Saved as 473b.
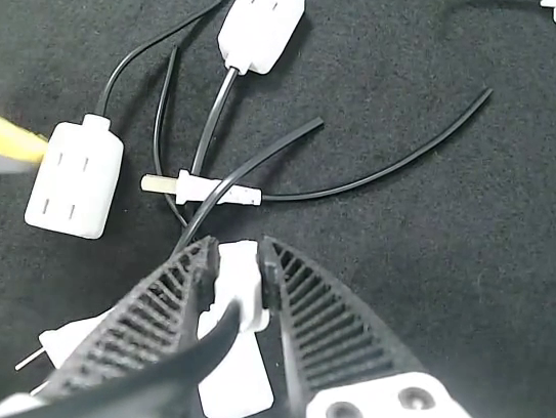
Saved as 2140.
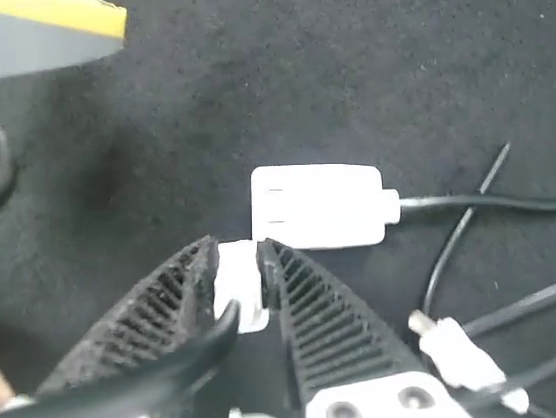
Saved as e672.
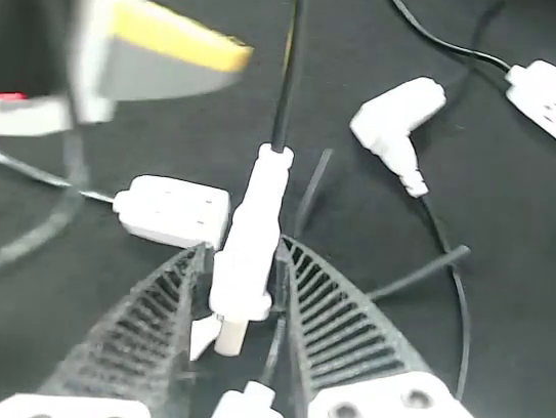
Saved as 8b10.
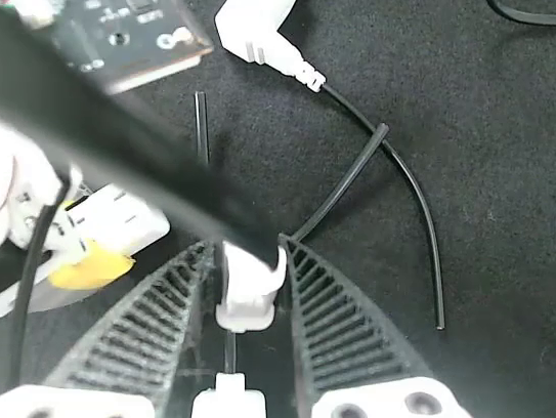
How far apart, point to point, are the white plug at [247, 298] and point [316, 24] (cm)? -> 17.2
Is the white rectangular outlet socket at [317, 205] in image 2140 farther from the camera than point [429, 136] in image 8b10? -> no
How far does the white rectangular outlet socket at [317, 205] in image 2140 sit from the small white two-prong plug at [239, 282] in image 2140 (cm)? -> 5.6
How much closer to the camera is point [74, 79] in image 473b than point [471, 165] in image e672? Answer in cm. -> 4.8
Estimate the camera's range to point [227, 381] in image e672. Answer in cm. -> 22.2
